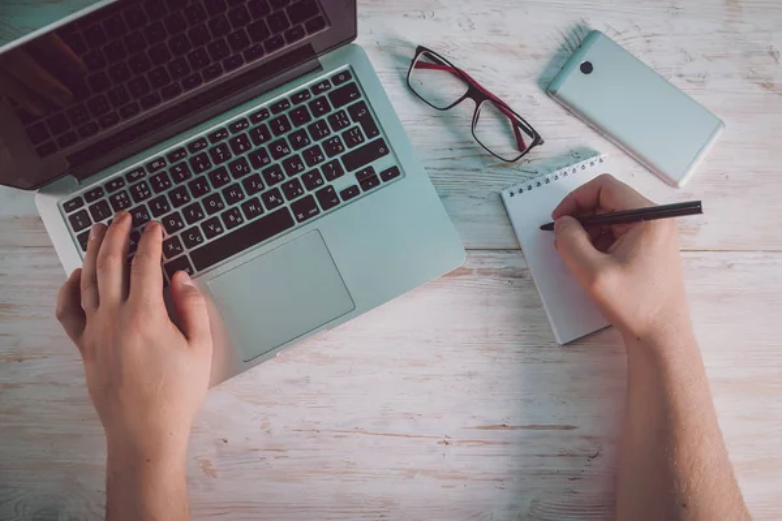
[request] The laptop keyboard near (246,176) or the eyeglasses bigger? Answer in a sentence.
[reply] Comparing the laptop keyboard near (246,176) with the eyeglasses by longest dimension, the larger is the laptop keyboard.
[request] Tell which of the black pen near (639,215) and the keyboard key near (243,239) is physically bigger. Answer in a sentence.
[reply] In the comparison of the keyboard key near (243,239) and the black pen near (639,215), the larger is the black pen.
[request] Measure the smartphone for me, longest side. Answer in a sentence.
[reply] Measured along its longest side, the smartphone is about 14.5 cm.
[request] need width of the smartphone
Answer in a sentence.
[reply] Edge to edge, the smartphone spans 7.0 cm.
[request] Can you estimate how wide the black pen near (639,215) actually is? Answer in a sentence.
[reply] Width-wise, the black pen near (639,215) comes in at 0.9 cm.
